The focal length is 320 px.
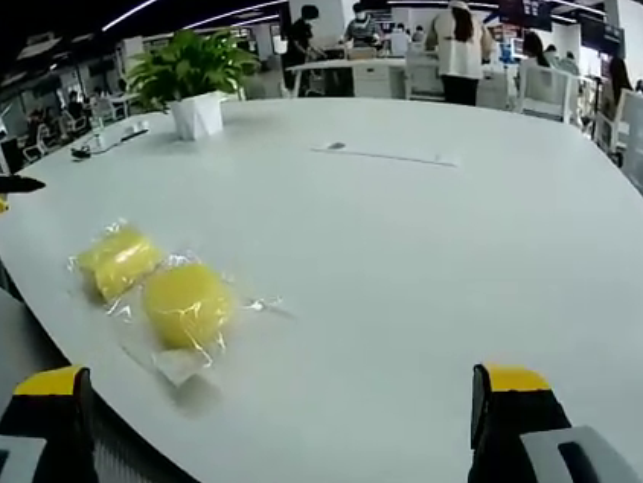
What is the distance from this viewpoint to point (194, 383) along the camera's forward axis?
0.225 metres

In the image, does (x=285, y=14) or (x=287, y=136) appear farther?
(x=285, y=14)

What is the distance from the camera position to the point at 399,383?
0.716 ft

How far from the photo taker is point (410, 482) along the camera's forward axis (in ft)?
0.505

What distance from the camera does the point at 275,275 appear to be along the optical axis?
33.1 cm

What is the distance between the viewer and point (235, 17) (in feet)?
16.251

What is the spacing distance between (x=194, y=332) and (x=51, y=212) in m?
0.616

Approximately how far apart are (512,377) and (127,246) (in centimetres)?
38.2

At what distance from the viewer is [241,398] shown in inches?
8.44

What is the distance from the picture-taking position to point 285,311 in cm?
28.9

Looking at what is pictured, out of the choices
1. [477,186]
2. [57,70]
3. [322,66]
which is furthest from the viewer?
[57,70]

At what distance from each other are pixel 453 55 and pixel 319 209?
246.9 cm

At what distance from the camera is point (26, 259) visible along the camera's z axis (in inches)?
15.26

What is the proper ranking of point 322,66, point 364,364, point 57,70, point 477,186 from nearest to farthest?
point 364,364, point 477,186, point 322,66, point 57,70

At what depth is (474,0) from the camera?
15.005 feet

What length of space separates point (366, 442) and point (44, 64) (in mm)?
7013

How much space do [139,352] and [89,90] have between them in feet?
21.814

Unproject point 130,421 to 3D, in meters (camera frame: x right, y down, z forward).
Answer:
(-0.144, 0.144, 0.189)

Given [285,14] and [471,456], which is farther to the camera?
[285,14]

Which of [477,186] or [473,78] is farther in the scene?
[473,78]

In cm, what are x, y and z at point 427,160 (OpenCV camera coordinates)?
(19.8, -14.6, 55.8)

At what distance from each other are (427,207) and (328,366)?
0.886 feet

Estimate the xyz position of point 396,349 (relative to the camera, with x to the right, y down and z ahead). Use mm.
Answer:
(62, 87, 244)
